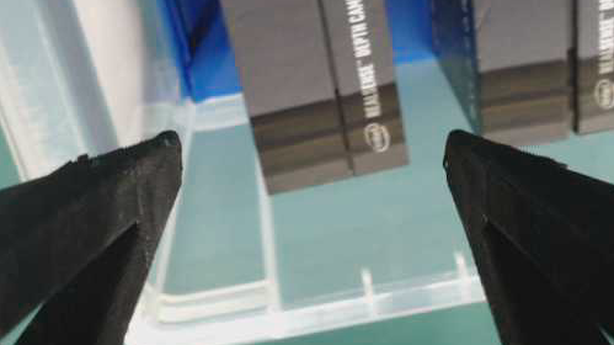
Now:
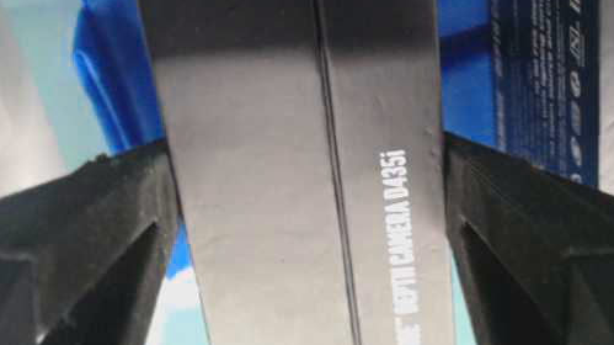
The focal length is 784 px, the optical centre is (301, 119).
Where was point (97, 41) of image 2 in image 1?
out of view
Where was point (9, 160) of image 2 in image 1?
out of view
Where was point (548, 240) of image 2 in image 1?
on the gripper
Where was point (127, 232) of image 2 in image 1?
on the gripper
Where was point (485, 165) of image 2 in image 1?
on the gripper
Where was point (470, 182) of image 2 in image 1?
on the gripper
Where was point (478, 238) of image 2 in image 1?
on the gripper
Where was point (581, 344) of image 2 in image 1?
on the gripper
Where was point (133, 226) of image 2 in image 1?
on the gripper
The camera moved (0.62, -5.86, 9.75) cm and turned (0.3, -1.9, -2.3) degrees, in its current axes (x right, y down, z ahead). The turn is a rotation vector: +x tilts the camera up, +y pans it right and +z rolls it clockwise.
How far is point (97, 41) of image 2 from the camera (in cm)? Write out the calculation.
Match in image 1: out of view, so can't triangulate
Depth ≈ 19.7 cm
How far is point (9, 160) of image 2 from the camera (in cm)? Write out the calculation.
Match in image 1: out of view, so can't triangulate
Depth ≈ 15.5 cm
